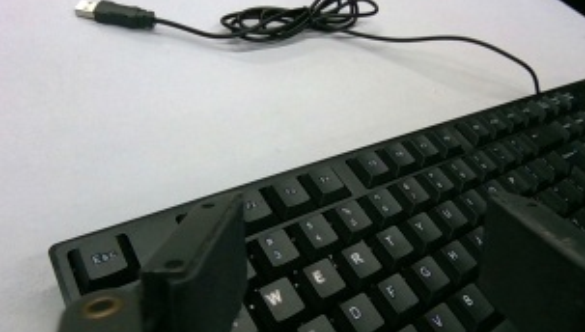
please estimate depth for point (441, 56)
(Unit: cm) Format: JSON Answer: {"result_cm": 33.8}
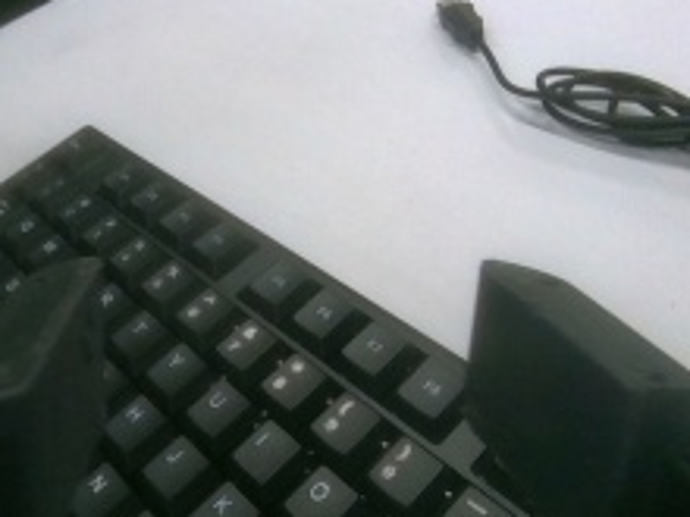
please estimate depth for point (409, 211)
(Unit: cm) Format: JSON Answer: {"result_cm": 25.2}
